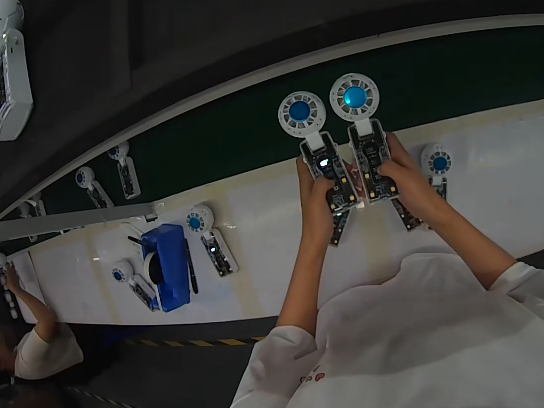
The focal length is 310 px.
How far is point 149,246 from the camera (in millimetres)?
662

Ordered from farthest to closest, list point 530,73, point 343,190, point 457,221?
point 530,73
point 343,190
point 457,221

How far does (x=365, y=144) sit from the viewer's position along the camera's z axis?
1.244 feet

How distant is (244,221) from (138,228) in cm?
32.1

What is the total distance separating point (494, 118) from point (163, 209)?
794mm

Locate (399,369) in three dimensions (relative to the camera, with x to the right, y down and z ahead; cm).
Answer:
(10.8, 14.8, 22.6)

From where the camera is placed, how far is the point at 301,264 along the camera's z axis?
412 mm

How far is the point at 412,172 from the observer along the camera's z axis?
1.109 ft

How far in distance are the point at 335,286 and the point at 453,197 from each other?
0.305 metres

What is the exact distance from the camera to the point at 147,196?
0.785 meters

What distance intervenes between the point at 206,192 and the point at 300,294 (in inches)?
14.89

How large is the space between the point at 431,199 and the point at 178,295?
2.014 feet

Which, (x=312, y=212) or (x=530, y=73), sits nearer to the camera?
(x=312, y=212)

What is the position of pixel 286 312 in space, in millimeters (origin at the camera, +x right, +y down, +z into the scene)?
(19, 160, 433)

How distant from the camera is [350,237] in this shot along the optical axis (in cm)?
59.5

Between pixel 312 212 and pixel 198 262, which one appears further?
pixel 198 262

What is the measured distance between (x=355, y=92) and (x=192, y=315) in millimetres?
680

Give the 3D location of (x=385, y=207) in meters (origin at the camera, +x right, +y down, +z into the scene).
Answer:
(0.218, 0.008, 0.566)

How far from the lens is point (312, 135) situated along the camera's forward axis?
40.1cm

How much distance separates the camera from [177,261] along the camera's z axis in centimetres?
71.9

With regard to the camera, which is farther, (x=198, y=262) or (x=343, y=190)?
(x=198, y=262)

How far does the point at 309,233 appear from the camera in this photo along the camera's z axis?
39.7 cm

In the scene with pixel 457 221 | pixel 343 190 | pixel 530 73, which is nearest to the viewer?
pixel 457 221
